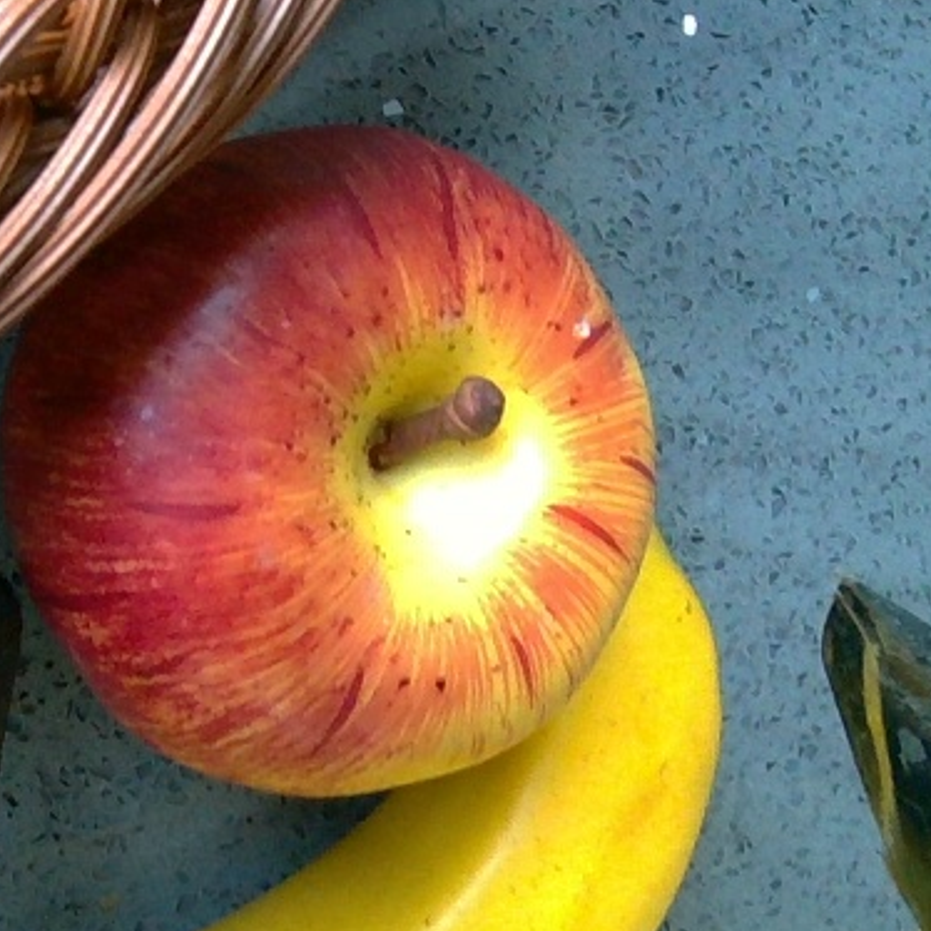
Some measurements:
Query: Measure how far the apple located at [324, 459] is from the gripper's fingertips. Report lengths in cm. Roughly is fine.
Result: 2cm
